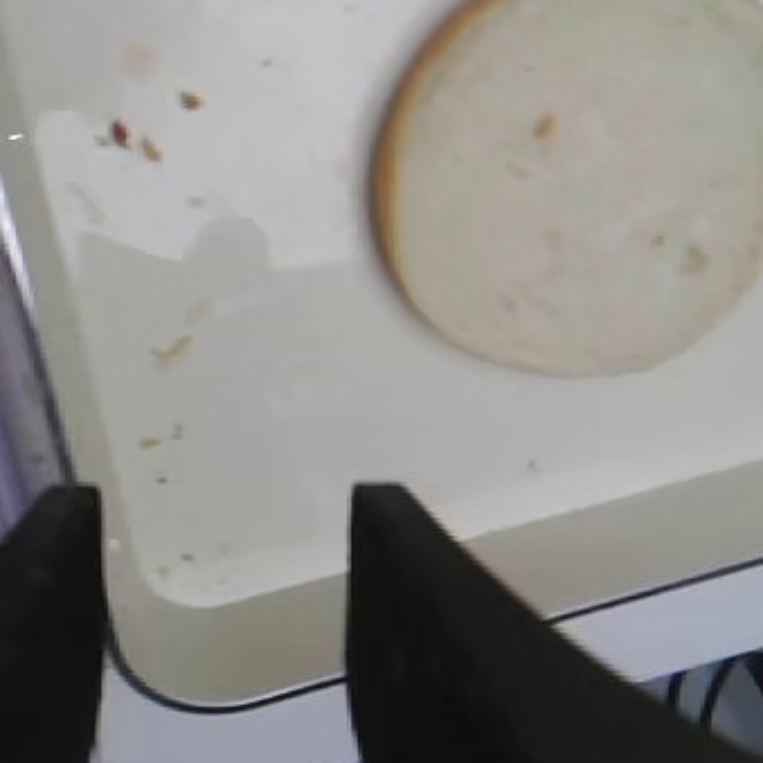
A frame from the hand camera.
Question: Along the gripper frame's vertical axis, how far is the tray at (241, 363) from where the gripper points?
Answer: The gripper should go 1.2 in down.

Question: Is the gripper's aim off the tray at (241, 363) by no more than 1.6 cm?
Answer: No

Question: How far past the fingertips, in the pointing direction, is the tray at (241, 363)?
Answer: 4.8 in from the fingertips.

